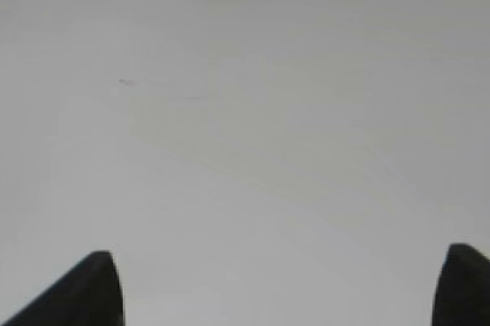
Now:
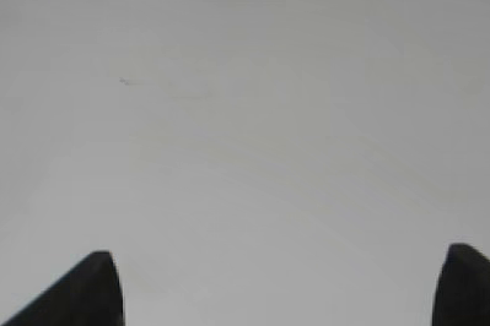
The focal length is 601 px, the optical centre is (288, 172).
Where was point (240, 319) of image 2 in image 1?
[239, 320]
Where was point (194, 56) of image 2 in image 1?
[194, 57]
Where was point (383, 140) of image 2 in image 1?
[383, 140]
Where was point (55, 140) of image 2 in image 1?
[55, 140]
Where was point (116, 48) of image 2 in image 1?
[115, 48]
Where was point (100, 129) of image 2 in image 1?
[99, 129]
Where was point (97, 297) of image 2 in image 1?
on the gripper
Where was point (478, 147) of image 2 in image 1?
[478, 148]
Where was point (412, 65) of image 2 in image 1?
[411, 65]
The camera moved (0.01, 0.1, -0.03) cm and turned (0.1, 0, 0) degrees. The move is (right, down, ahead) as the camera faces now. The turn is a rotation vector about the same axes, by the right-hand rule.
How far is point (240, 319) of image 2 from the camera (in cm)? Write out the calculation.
In image 1: (239, 320)
Lens distortion: small
With the camera's turn undone = (239, 320) rotated by (-0.1, 0, 0) degrees = (239, 321)
Shift in y = 321 - 319 = 2 px, too small to triangulate
Depth by eye ≈ 32.8 cm
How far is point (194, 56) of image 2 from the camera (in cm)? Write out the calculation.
In image 1: (194, 57)
Lens distortion: small
With the camera's turn undone = (194, 57) rotated by (-0.1, 0, 0) degrees = (194, 58)
Shift in y = 58 - 56 = 2 px, too small to triangulate
Depth by eye ≈ 45.7 cm
